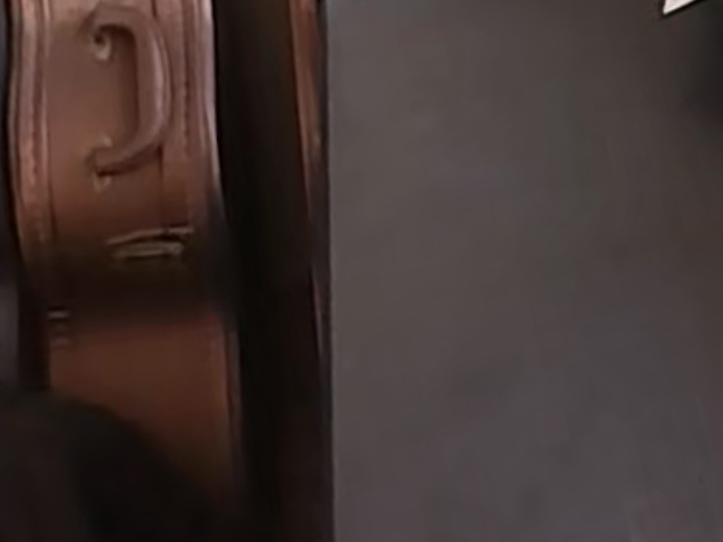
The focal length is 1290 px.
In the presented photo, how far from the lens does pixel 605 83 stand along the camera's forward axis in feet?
1.930

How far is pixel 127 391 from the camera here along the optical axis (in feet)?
3.561

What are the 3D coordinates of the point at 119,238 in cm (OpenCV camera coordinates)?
(-18.5, -2.6, 100.7)

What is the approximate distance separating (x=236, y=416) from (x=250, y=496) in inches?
3.25

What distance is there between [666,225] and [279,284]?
560mm

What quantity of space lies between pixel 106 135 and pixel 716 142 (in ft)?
1.861

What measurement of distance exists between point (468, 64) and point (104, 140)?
0.436 meters

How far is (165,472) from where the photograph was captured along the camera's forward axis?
3.296 feet

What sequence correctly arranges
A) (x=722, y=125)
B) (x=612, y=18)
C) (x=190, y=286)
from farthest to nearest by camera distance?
(x=190, y=286) → (x=612, y=18) → (x=722, y=125)

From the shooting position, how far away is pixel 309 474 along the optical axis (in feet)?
3.726

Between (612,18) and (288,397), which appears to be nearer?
(612,18)

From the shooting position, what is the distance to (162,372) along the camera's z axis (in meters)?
1.081

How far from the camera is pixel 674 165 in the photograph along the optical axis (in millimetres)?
543

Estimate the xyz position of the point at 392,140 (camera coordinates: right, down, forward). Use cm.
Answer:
(1.4, -6.1, 59.4)

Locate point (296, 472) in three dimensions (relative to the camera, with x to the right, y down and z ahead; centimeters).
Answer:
(-5.5, 17.1, 113.6)

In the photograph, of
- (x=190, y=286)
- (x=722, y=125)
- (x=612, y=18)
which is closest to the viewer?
(x=722, y=125)

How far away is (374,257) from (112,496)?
521mm

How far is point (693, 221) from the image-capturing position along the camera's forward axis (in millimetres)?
516

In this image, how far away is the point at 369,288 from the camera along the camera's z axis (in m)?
0.534

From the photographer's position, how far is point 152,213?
39.49 inches

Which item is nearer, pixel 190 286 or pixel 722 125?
pixel 722 125

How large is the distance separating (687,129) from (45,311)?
63.0 centimetres
